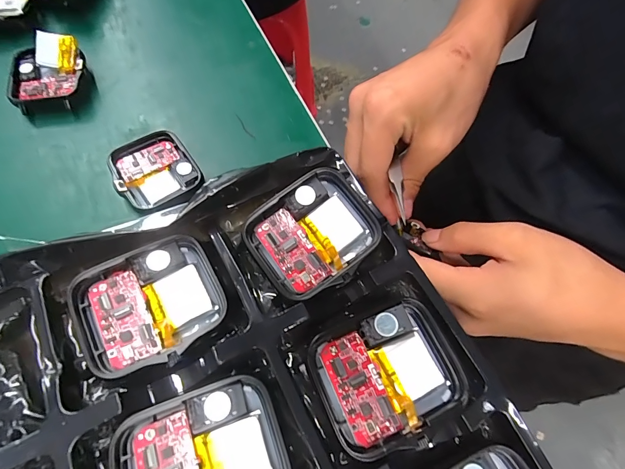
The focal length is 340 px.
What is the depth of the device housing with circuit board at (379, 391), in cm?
10.3
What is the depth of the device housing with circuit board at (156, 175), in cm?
17.5
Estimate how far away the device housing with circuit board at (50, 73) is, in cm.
19.4
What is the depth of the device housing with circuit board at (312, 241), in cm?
12.2
